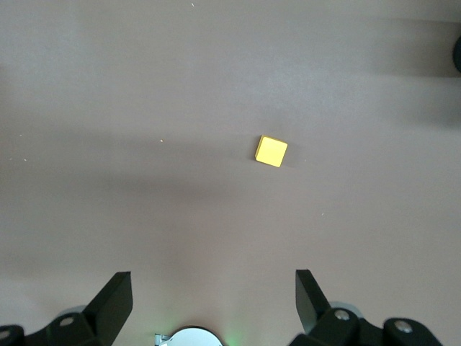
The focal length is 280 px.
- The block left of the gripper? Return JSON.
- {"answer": false}
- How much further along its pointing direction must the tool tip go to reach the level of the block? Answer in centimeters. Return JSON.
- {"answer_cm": 39.3}
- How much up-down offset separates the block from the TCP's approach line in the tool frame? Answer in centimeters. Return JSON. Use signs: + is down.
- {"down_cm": -5.9}
